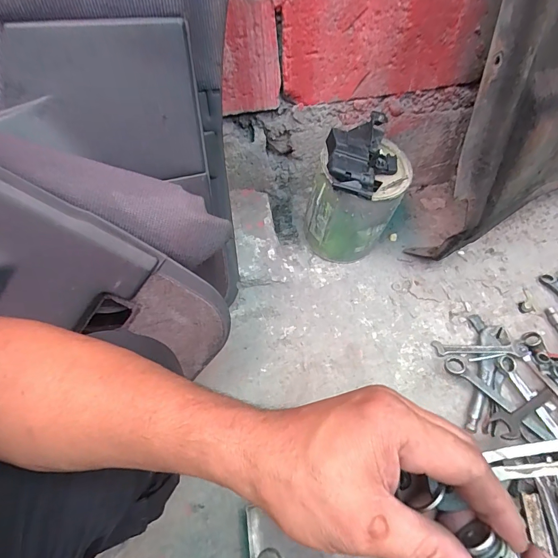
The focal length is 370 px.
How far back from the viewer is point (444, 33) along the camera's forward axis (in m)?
0.688

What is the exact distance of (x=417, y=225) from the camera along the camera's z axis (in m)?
0.858

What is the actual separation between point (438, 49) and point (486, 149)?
254mm

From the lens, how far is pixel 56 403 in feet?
0.755

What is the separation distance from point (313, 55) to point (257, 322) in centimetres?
50.0

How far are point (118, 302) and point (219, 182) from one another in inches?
9.92

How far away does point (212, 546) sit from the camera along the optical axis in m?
0.537

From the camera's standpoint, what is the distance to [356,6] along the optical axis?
628 millimetres

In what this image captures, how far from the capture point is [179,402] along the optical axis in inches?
8.39

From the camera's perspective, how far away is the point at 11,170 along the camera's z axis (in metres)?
0.415

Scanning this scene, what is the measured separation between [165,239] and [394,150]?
452 mm

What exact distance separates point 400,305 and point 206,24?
1.915 ft

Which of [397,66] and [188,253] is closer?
[188,253]

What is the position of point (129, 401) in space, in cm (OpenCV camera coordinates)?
(-9.0, 7.3, 22.2)

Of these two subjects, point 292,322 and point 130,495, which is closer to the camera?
point 130,495

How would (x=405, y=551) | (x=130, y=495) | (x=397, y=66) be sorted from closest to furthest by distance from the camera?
1. (x=405, y=551)
2. (x=130, y=495)
3. (x=397, y=66)

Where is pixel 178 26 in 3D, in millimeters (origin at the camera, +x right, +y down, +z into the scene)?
(-119, -298, 438)

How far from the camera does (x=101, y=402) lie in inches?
8.87

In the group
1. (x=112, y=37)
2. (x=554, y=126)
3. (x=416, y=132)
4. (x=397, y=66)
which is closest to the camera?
(x=112, y=37)

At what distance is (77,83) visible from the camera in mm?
456

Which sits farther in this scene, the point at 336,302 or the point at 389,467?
the point at 336,302

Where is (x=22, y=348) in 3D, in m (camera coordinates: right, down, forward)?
(-0.172, 0.047, 0.248)

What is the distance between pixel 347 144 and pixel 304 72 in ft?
0.584
